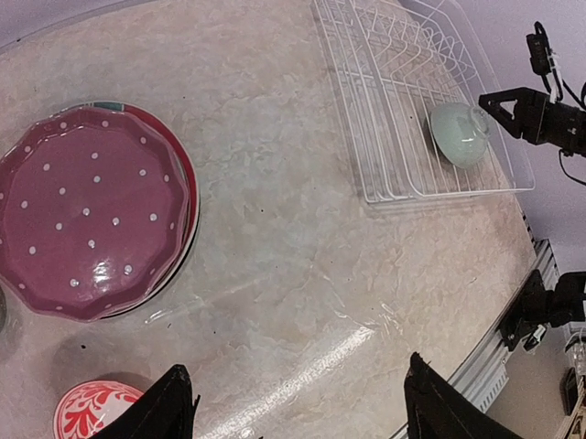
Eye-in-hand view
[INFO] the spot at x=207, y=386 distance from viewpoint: 29.6 centimeters
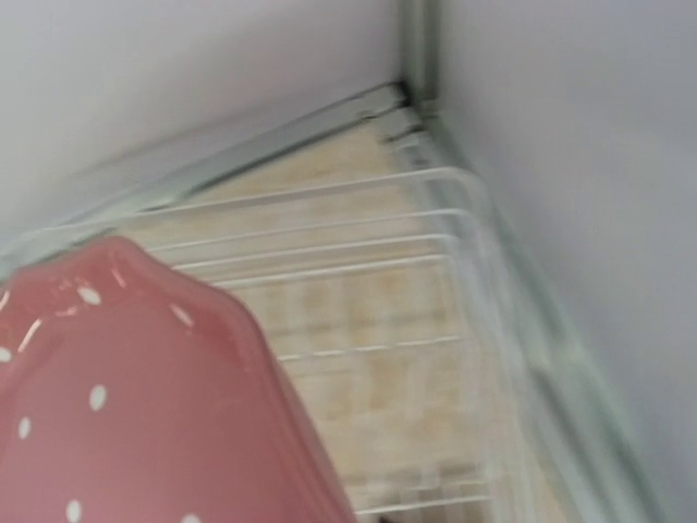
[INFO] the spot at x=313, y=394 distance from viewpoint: 39.9 centimeters
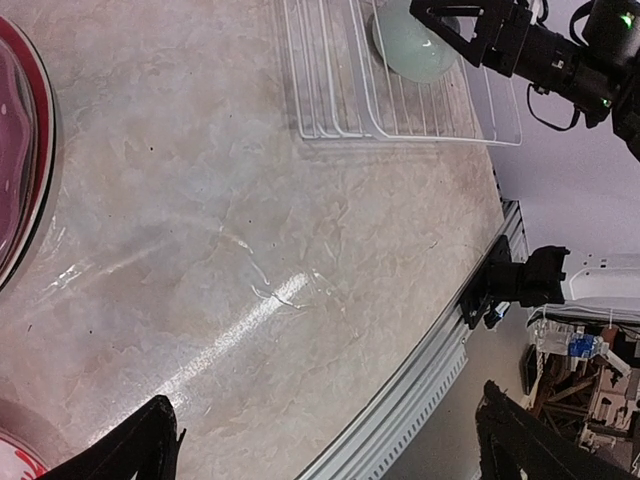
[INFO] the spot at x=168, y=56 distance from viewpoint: 24.1 centimeters
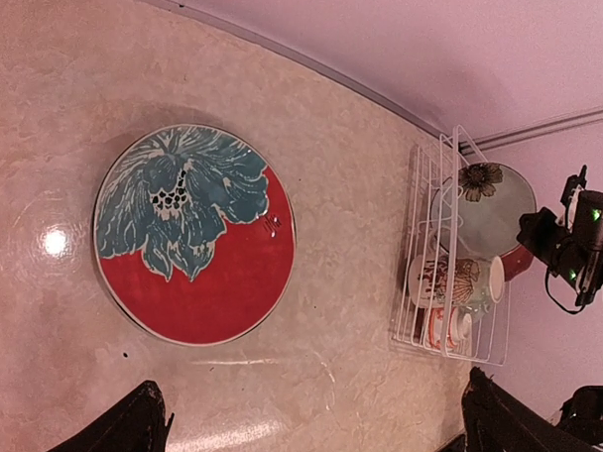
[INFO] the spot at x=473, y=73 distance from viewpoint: 55.6 centimeters
